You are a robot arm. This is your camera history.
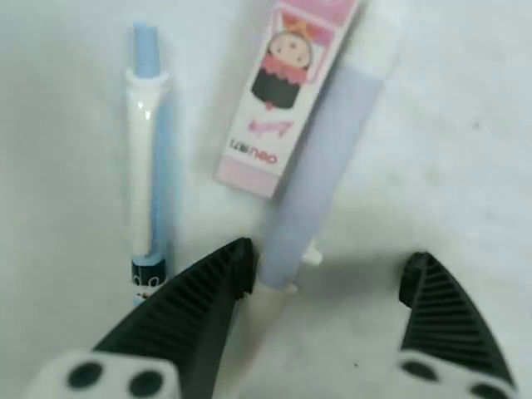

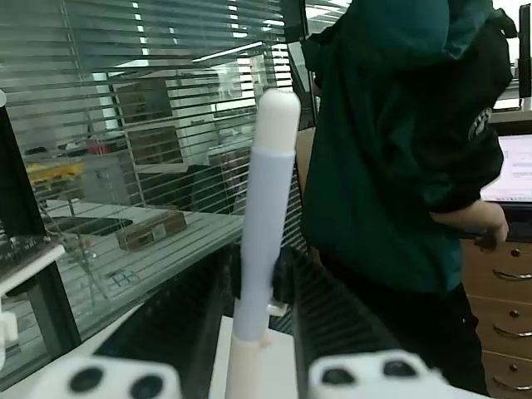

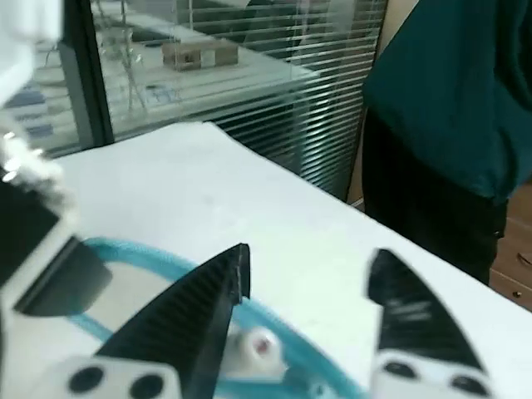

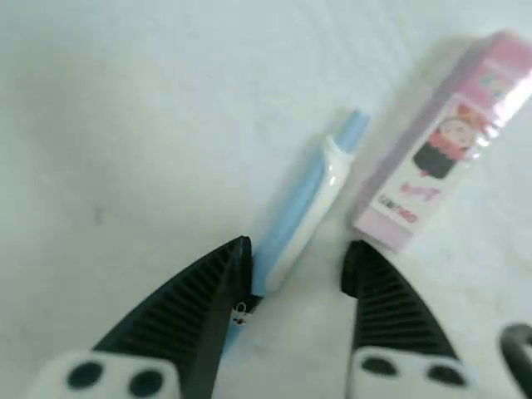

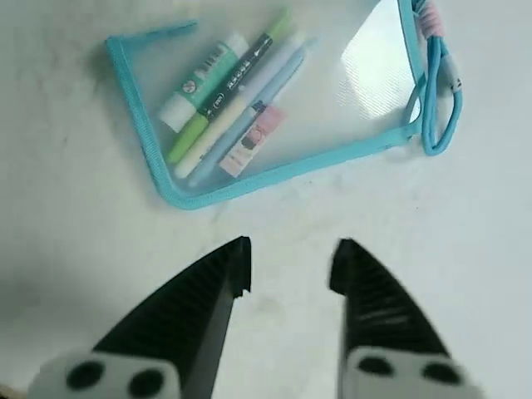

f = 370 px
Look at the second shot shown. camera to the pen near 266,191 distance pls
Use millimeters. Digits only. 119
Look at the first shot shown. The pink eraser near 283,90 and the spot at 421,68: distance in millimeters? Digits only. 39
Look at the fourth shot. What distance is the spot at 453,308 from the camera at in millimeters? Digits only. 130
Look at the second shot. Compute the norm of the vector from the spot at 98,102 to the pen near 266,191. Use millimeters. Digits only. 800
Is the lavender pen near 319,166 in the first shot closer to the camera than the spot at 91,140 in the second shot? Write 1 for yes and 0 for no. 1
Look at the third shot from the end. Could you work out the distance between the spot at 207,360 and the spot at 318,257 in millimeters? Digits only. 353
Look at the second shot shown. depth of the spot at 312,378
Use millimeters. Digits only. 75
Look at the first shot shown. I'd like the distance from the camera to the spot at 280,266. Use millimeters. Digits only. 117
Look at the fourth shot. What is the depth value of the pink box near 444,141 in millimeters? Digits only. 108
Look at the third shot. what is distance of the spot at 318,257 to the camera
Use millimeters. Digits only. 435
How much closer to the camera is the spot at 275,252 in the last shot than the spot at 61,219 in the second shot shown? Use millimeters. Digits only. 465
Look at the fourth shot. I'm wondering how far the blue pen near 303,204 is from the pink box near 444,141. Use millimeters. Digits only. 46
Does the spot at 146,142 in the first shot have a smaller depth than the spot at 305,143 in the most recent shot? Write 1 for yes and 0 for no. 1
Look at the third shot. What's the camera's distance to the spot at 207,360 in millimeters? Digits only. 90
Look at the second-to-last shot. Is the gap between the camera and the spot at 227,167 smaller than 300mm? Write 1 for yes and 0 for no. 1
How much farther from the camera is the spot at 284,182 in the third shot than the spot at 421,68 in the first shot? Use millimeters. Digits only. 454
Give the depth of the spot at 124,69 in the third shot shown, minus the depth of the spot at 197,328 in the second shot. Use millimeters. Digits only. 611
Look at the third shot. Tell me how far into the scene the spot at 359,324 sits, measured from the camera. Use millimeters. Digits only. 368
